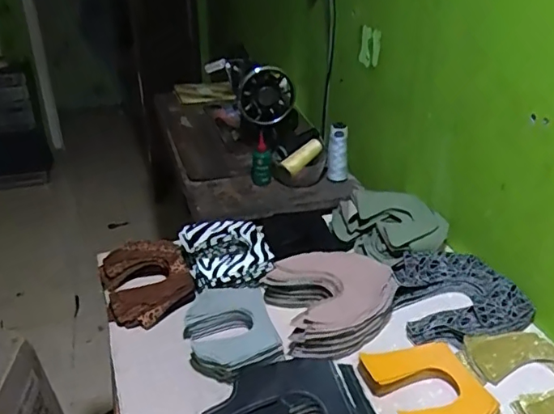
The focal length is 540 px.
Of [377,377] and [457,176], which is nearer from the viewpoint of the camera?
[377,377]

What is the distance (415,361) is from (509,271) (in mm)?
259

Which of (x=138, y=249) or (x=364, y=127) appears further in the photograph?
(x=364, y=127)

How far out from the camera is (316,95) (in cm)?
151.7

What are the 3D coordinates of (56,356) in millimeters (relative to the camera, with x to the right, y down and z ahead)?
(-725, 491, 1776)

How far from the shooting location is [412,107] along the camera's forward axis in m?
1.048

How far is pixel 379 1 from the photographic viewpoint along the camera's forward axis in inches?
42.73

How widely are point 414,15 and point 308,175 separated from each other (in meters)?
0.385

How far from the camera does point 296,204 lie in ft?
3.771

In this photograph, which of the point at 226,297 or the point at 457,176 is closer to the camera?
the point at 226,297

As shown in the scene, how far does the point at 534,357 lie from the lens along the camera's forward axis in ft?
2.393

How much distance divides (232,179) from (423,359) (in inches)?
24.35

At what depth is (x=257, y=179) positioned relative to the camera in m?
1.172

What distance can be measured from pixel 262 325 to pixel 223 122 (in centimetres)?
80.9

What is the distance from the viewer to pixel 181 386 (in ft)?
2.319

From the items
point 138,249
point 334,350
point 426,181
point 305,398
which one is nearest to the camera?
point 305,398

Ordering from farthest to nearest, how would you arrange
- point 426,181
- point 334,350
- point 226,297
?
point 426,181 > point 226,297 > point 334,350

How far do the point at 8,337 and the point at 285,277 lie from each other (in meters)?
0.777

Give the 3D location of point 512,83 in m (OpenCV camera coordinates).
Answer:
(0.341, -0.179, 0.783)

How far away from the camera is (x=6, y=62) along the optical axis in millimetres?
2420

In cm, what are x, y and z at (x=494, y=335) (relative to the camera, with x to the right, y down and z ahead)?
(30.2, 17.9, 75.0)

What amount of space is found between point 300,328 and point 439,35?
1.866 ft

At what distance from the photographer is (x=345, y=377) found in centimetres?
67.0
